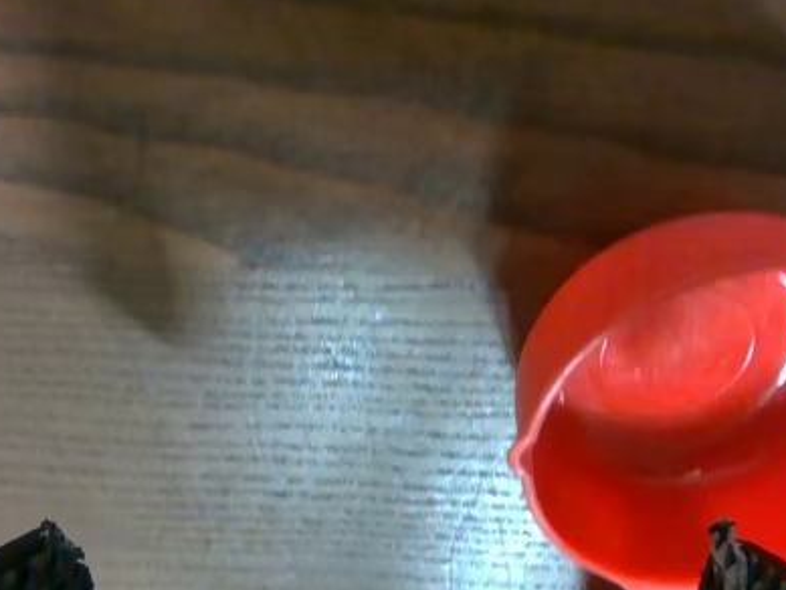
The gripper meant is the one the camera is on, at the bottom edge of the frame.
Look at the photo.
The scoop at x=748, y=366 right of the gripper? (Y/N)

Y.

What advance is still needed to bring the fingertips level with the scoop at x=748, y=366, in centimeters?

3.7 cm.

